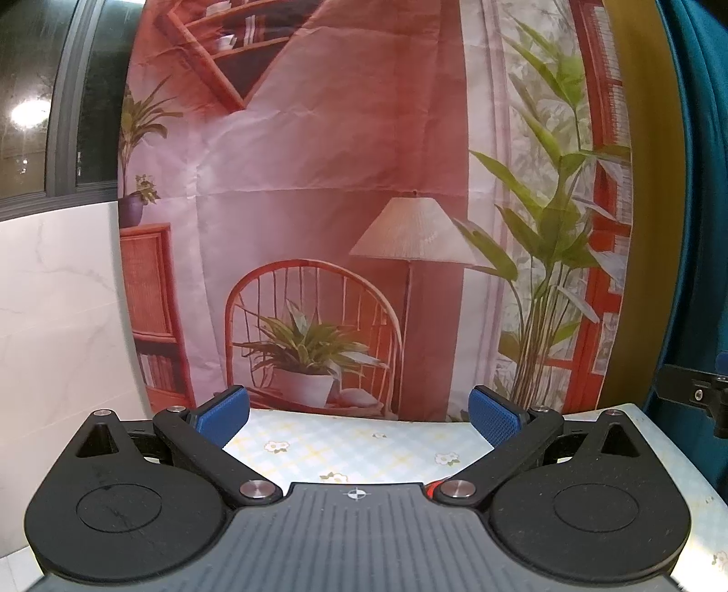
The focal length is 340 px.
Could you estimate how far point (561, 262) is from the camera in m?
0.562

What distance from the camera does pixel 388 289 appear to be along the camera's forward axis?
2.084 feet

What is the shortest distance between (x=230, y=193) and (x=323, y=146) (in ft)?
0.654

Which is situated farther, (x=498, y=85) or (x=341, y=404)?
(x=341, y=404)

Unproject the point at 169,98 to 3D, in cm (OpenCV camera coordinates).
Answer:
(-37.4, -41.9, 52.2)

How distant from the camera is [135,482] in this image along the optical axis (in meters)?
0.052

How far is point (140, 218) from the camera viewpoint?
614mm

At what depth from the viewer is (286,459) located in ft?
1.718

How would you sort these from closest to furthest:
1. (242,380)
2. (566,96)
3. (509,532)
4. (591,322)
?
(509,532) → (566,96) → (591,322) → (242,380)

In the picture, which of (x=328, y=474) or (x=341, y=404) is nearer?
(x=328, y=474)

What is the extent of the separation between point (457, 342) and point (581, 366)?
299mm

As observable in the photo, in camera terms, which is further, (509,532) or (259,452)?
(259,452)

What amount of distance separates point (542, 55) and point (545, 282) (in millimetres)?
454

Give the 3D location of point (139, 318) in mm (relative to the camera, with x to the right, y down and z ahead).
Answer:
(-514, 35, 700)

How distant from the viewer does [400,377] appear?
69.1 centimetres

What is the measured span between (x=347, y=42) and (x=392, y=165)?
25.3 cm

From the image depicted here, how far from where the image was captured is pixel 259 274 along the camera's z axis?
65.1 centimetres

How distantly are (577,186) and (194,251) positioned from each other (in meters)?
0.770

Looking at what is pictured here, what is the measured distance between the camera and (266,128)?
54.6 cm

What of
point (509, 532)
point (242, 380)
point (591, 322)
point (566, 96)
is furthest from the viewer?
point (242, 380)

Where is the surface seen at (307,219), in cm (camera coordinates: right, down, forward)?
(-8.4, -15.4, 60.4)

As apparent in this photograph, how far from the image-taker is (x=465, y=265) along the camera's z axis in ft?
1.973

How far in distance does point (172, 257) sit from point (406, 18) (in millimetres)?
667
